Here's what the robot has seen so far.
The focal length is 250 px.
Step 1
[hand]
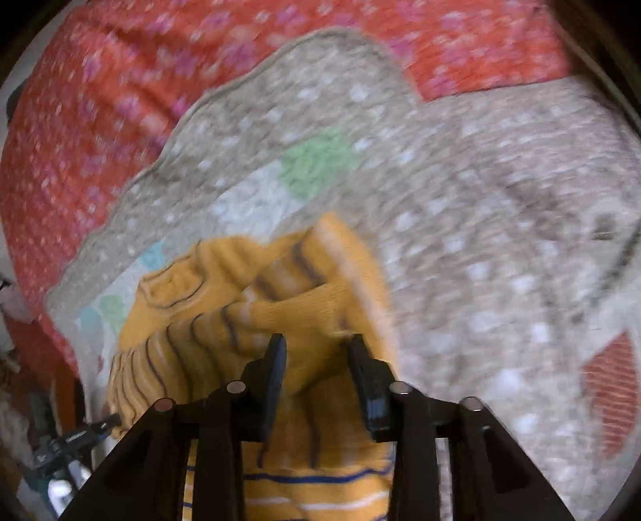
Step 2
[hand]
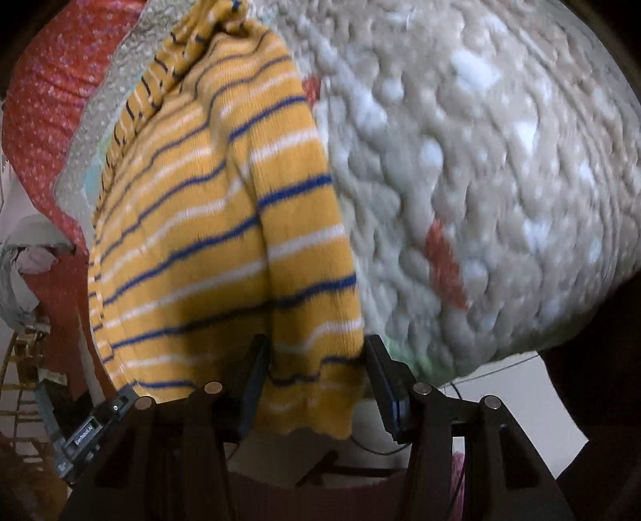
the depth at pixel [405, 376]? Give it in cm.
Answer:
Its depth is about 8.2 centimeters.
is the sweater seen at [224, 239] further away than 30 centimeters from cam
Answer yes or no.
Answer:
no
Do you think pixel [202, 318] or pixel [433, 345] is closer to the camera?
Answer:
Pixel [433, 345], it seems.
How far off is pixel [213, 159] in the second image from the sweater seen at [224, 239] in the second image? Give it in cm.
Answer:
Roughly 4.8 centimeters.
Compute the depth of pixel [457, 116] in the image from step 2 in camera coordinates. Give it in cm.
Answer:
It's 6.3 centimeters away.
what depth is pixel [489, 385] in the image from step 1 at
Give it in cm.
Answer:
The depth is 9.9 centimeters.
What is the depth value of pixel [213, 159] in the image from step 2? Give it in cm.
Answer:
12.0 centimeters.
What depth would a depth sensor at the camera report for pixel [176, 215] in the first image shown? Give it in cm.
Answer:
Close to 27.1 centimeters.
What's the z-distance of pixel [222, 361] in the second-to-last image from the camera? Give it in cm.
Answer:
Around 16.3 centimeters.
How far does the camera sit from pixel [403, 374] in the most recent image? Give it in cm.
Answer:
It's 8.3 centimeters away.
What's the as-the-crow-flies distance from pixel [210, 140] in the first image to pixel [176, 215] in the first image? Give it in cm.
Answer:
Looks like 10.9 centimeters.
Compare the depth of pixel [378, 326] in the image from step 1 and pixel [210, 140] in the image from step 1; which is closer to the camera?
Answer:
Pixel [378, 326] in the image from step 1 is nearer.
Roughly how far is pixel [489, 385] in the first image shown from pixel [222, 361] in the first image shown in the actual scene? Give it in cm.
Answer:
Estimated: 17.4 centimeters.
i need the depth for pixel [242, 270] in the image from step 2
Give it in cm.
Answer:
12.1 centimeters, roughly.
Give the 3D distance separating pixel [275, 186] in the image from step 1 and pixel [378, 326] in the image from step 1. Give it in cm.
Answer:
Somewhere around 18.5 centimeters.
